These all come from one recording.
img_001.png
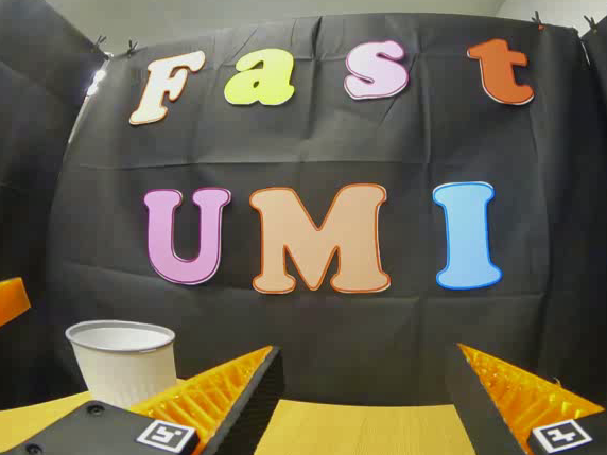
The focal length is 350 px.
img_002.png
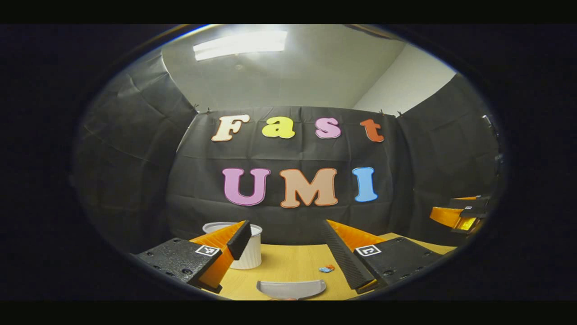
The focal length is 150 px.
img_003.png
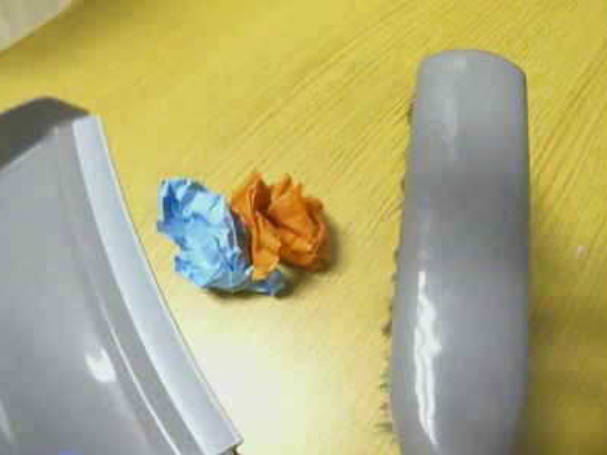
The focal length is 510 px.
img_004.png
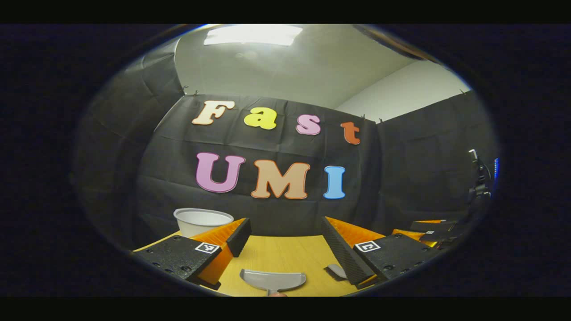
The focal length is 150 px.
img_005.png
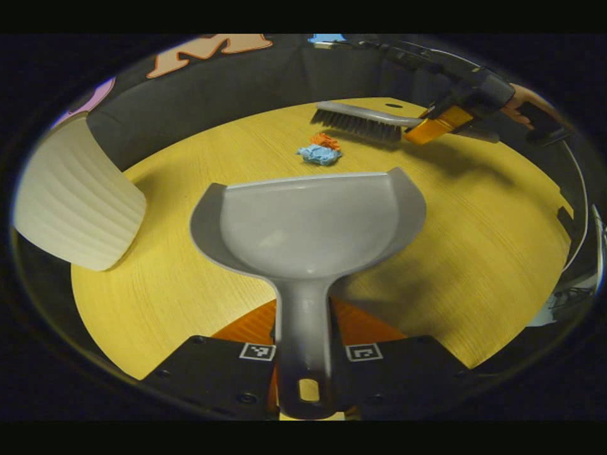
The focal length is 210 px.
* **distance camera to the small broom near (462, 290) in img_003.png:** 93 mm
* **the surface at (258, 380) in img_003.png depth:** 176 mm
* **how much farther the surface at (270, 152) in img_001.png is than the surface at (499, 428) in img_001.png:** 835 mm
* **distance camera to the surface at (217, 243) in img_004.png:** 78 mm
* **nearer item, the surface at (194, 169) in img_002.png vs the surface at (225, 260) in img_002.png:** the surface at (225, 260) in img_002.png
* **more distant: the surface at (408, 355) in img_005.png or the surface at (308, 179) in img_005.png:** the surface at (308, 179) in img_005.png
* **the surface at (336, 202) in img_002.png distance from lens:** 697 mm
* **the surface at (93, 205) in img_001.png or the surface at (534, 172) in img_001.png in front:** the surface at (534, 172) in img_001.png
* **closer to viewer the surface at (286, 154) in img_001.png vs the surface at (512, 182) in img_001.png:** the surface at (512, 182) in img_001.png
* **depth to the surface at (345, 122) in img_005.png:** 293 mm
